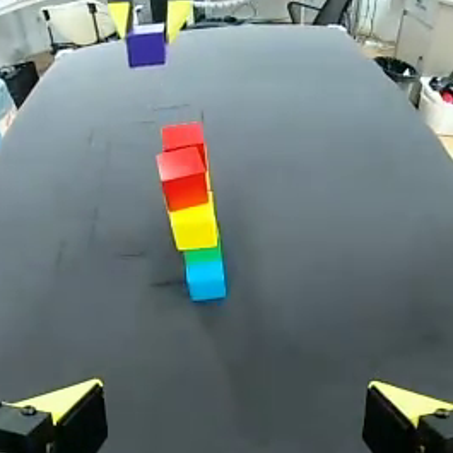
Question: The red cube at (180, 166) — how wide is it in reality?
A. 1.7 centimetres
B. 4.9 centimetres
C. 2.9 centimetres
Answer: C

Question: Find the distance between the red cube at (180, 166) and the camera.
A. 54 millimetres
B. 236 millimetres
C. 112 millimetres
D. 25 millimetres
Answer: B

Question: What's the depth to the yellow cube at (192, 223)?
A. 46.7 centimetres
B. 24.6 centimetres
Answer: B

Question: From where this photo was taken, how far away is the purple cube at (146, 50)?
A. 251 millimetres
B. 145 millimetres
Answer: A

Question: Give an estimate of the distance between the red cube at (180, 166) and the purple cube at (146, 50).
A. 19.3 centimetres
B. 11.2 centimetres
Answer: B

